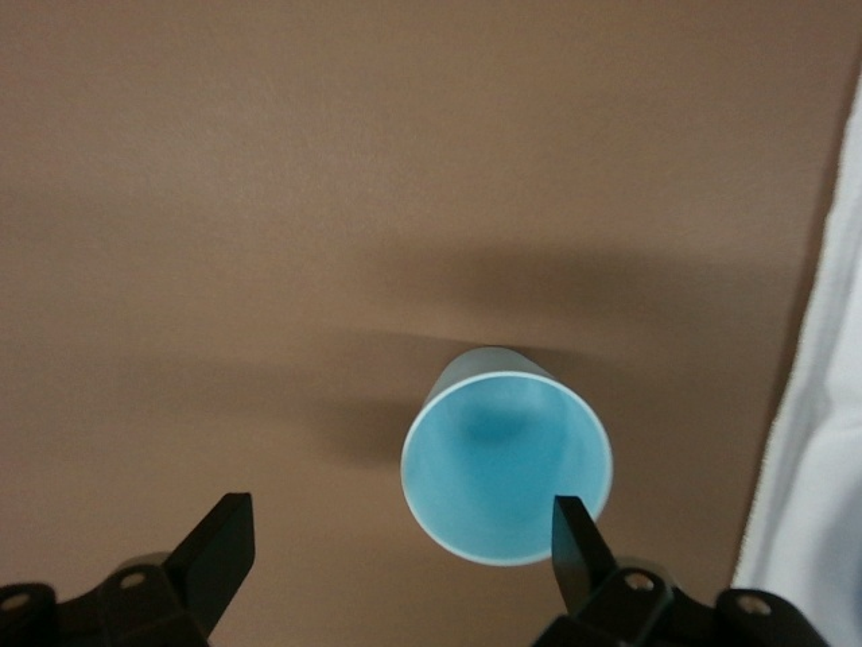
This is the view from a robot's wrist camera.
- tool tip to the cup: 118 mm
